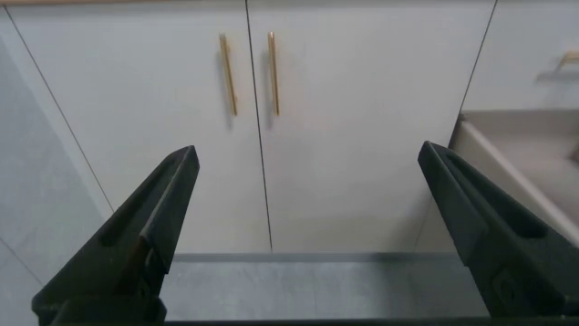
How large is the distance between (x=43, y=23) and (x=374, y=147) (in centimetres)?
64.6

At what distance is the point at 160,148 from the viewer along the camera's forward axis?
2.120 feet

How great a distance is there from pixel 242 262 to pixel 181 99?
56.9cm

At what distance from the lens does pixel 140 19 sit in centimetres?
49.6

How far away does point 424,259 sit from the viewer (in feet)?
3.035

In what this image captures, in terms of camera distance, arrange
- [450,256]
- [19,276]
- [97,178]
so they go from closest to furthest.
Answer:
1. [19,276]
2. [97,178]
3. [450,256]

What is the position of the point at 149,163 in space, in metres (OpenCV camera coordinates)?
(-0.311, 0.002, 0.670)

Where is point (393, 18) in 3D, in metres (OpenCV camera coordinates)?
(0.172, -0.238, 0.495)

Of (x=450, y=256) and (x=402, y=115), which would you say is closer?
(x=402, y=115)

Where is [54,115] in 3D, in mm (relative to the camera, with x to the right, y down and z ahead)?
(-476, -96, 603)

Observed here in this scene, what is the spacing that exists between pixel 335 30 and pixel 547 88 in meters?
0.425

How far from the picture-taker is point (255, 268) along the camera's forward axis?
3.039ft

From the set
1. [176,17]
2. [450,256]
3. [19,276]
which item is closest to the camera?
[176,17]

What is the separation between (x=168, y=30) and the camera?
1.656ft

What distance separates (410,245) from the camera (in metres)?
0.842

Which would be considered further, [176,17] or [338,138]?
[338,138]

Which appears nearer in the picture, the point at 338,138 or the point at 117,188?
the point at 338,138

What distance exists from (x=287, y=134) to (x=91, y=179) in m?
0.476

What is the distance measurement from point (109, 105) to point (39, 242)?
31.2cm

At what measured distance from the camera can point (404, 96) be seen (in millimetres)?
576

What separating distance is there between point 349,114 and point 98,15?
1.549 feet

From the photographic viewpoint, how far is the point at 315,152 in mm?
653

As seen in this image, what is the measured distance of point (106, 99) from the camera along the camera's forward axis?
0.581 m
